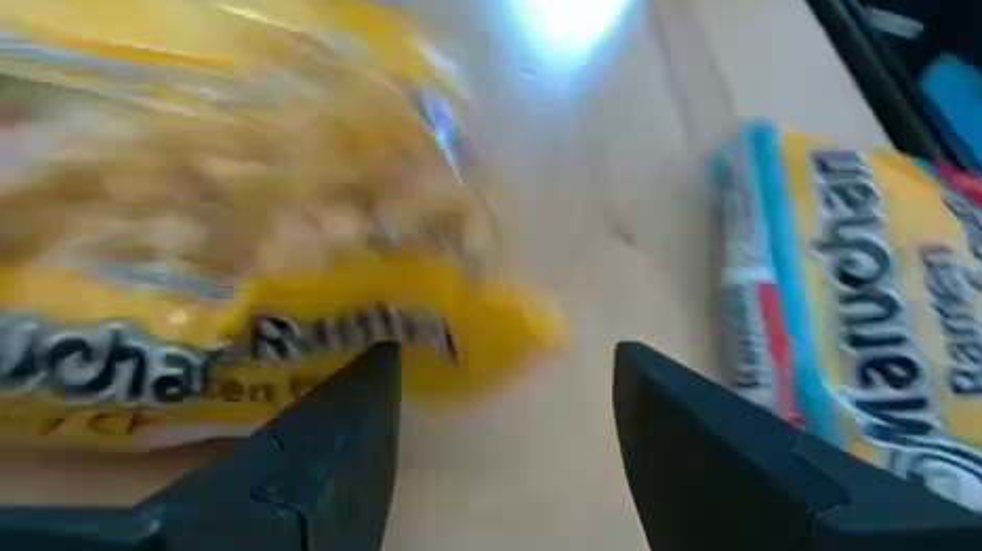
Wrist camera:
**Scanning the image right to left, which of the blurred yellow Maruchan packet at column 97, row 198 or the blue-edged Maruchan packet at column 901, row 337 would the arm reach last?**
the blurred yellow Maruchan packet

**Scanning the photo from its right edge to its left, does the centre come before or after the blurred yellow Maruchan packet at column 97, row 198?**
before

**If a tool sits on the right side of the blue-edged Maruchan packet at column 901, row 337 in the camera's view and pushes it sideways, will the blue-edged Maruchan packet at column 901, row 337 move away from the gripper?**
no

